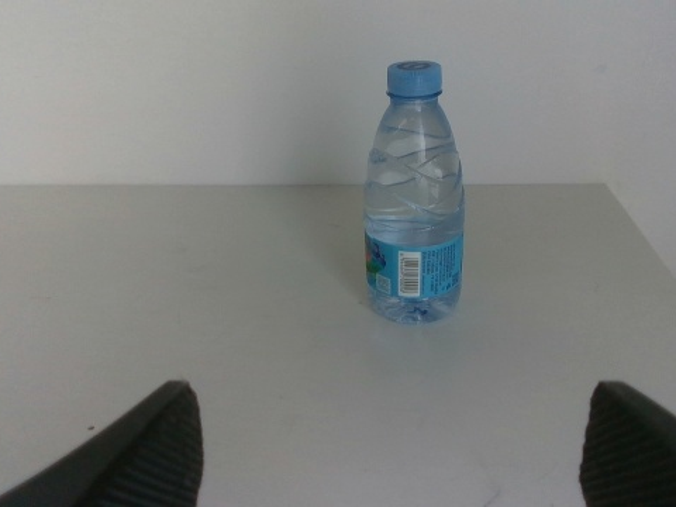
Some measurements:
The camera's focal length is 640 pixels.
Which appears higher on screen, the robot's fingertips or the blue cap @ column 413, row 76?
The blue cap @ column 413, row 76.
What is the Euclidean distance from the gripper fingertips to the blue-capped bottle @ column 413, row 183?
0.258 meters.
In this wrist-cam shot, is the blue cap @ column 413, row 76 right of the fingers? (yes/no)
Yes.
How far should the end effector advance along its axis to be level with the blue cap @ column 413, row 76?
0.260 meters.
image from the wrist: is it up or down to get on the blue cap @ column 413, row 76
Up.
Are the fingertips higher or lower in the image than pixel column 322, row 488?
Higher.
